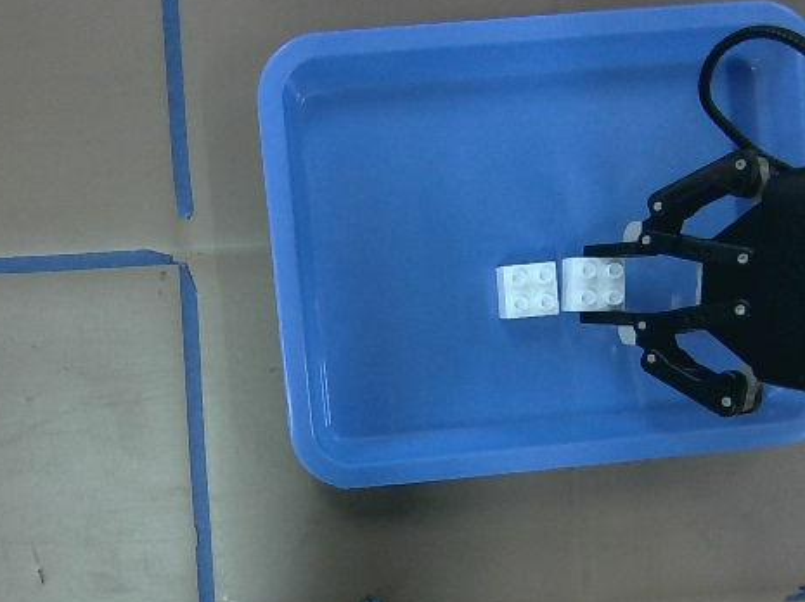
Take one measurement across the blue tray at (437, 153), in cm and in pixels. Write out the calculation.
Actual size ≈ 26.4 cm
Edges: (530, 18), (567, 464)
Size in pixels = √((567 - 530)² + (464 - 18)²) = 448 px
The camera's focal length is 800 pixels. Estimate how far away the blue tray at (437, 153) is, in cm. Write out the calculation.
Distance from the camera = focal length · actual size / size in pixels = 800 · 26.4 / 448 = 47.1 cm
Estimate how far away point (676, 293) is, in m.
0.507
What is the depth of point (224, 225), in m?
0.496
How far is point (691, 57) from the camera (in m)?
0.498
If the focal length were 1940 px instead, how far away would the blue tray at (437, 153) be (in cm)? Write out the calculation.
Distance from the camera = focal length · actual size / size in pixels = 1940 · 26.4 / 448 = 114.3 cm
